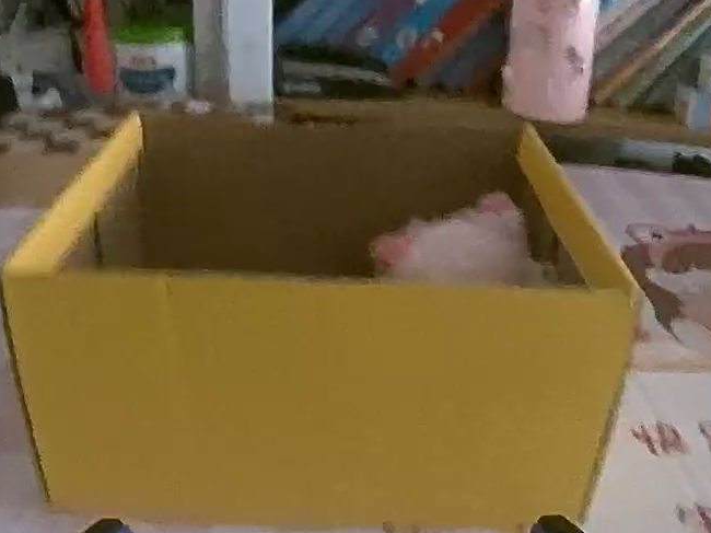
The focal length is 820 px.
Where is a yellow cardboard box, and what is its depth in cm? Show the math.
Pixel: (321, 390)
Endpoints: (2, 317), (634, 322)
Span in pixels = √((634 − 2)² + (322 − 317)²) = 632 px
Real span ≈ 23.0 cm
Distance from the camera = focal length × real span / span in pixels = 820 × 23.0 / 632 = 29.8 cm
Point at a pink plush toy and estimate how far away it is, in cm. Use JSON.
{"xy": [457, 242], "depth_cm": 40.5}
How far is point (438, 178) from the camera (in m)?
0.46
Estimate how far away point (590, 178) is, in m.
0.72
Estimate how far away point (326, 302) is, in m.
0.28
